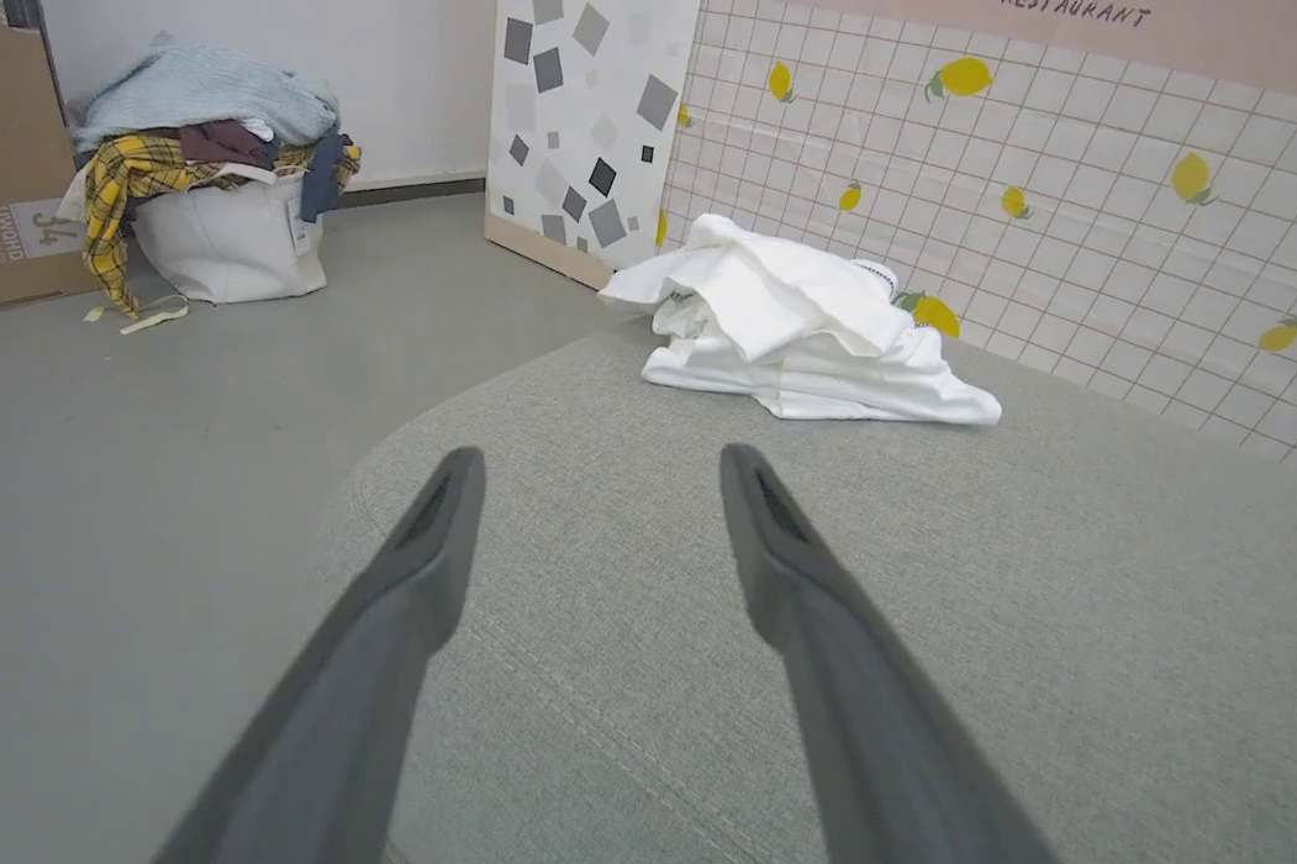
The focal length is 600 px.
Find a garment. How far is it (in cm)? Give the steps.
Position in the image: (191, 84)
Endpoints: (98, 94), (325, 87)
Apparent span = √((325 - 98)² + (94 - 87)²) = 227 px
Actual span ≈ 39.0 cm
Distance from the camera = focal length · actual span / apparent span = 600 · 39.0 / 227 = 103.1 cm
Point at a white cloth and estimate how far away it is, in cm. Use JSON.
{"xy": [789, 331], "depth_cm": 34.5}
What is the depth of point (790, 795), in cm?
20.7
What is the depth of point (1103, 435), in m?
0.398
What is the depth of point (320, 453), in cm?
87.1
